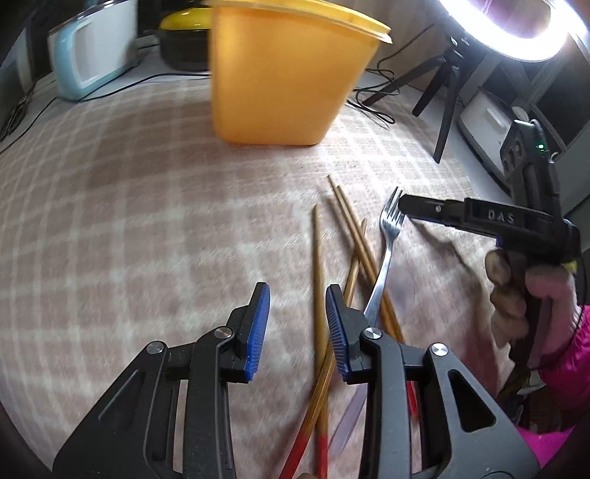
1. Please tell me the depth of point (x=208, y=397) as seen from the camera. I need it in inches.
1.9
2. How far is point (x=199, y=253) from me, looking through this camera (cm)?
14.6
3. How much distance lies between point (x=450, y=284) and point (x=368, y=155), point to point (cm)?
17.1
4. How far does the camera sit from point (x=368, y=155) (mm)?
245
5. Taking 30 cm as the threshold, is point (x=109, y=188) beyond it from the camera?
No.
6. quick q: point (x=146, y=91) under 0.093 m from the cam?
No.
